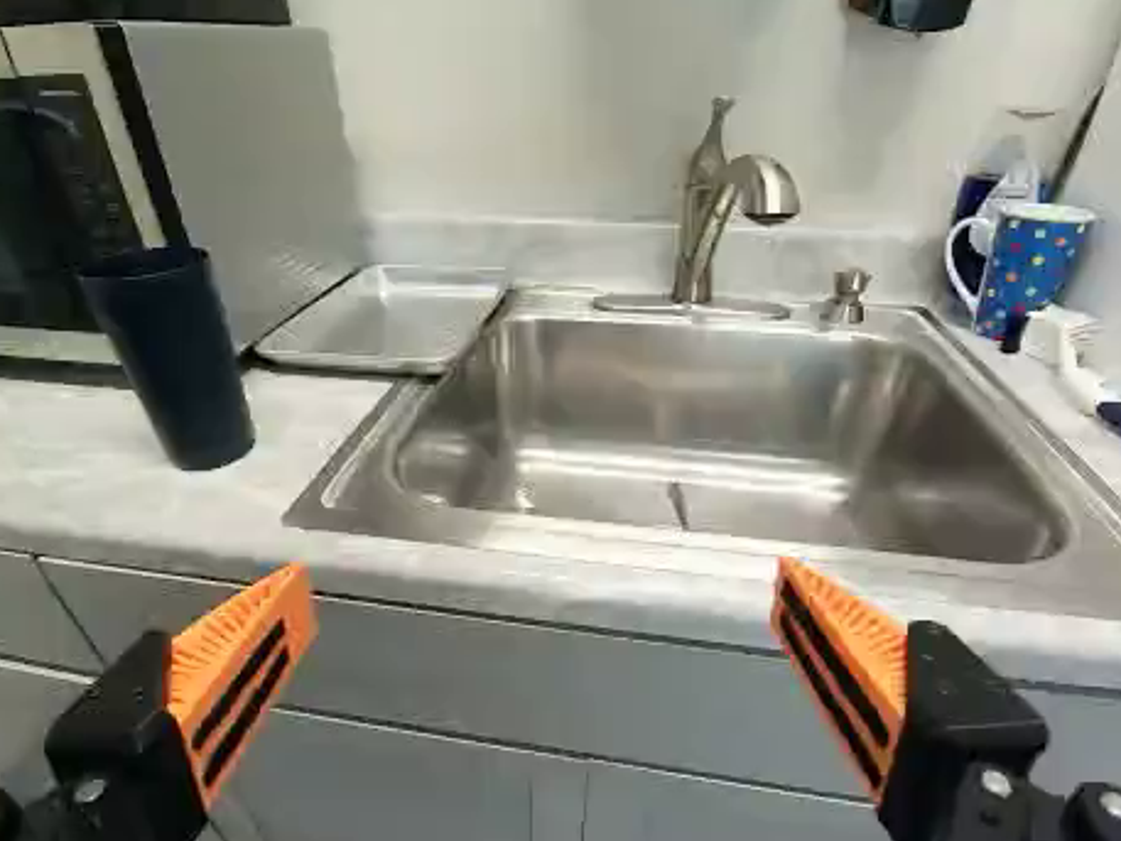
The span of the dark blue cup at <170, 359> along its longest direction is eighteen centimetres.
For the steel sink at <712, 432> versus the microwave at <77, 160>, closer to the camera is the microwave.
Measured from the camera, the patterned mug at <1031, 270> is sixty-three centimetres away.
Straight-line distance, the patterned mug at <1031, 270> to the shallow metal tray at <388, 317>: seventy-five centimetres.
